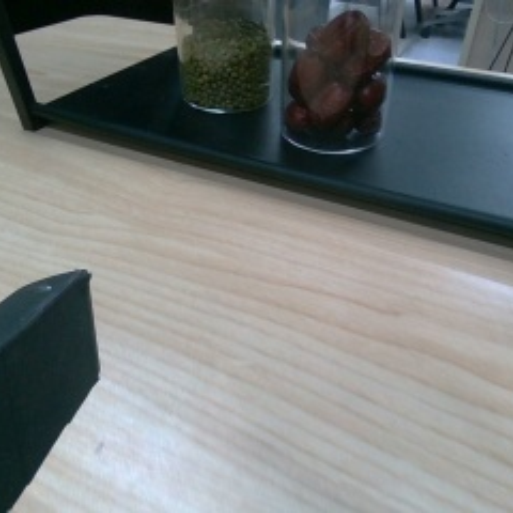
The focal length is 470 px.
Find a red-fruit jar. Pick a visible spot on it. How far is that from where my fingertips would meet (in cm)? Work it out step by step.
Where the fingertips would meet: pixel (311, 283), depth ≈ 11.2 cm
Red-fruit jar: pixel (340, 37), depth ≈ 23.1 cm
Ahead = object depth − fingertip depth = 23.1 − 11.2 = 11.9 cm
Right of the fingertips ≈ 2.4 cm
Down from the fingertips ≈ -11.6 cm
Straight-line distance = √(ahead² + right² + down²) = √(11.9² + 2.4² + (-11.6)²) = 16.8 cm
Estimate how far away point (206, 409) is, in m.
0.15
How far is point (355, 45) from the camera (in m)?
0.23
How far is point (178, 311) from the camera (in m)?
0.18
